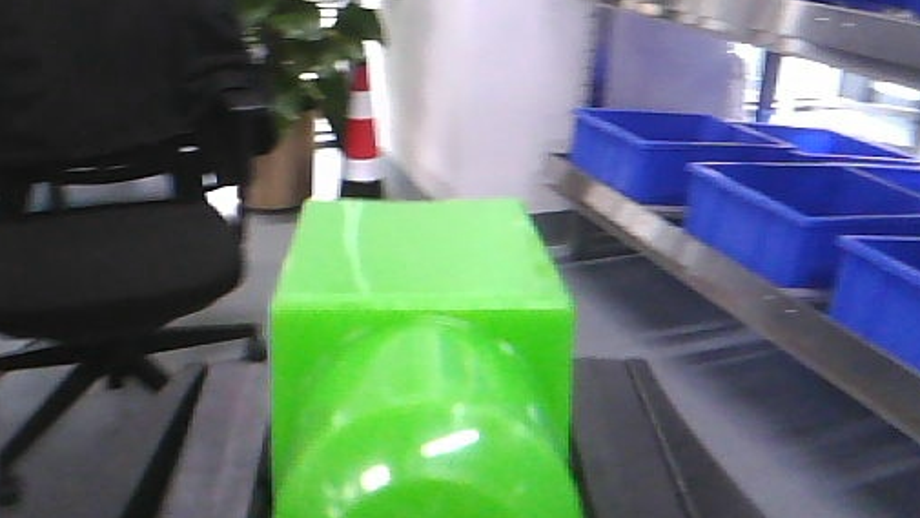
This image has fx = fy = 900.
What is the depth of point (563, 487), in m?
0.08
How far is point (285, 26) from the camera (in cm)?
245.1
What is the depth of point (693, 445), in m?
0.09
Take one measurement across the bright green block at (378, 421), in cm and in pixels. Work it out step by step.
True size ≈ 3.0 cm
Edges: (270, 421), (571, 421)
Size in the image = 571 - 270 = 301 px
